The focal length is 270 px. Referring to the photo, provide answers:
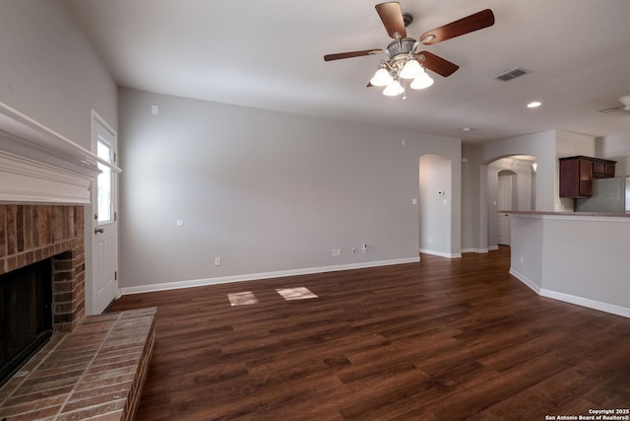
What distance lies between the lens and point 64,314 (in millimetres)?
1927

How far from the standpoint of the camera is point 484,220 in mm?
7129

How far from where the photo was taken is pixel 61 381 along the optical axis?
1434mm

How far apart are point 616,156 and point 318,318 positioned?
7.58 m

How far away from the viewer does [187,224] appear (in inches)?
158

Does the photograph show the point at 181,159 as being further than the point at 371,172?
No

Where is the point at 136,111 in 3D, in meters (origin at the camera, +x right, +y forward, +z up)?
(-2.43, 3.72, 1.34)

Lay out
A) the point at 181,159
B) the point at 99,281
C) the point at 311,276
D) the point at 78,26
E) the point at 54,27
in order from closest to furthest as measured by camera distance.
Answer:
the point at 54,27, the point at 78,26, the point at 99,281, the point at 181,159, the point at 311,276

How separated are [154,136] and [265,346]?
3204 mm

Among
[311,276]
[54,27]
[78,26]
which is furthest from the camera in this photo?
[311,276]

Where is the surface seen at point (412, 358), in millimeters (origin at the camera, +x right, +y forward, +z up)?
(786, 2193, -1185)

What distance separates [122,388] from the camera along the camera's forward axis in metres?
1.40

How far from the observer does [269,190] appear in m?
4.52

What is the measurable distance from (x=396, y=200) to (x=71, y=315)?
5.17 m

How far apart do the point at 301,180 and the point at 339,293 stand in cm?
201

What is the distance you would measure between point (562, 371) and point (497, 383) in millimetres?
589

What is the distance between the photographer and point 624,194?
544 centimetres

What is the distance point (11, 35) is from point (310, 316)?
3.10m

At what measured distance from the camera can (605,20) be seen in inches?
88.0

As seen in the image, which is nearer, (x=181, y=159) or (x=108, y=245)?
(x=108, y=245)

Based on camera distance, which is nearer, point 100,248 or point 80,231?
point 80,231

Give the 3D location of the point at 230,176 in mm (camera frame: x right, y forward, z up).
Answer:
(-1310, 4254, 521)

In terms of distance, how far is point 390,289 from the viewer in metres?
3.98
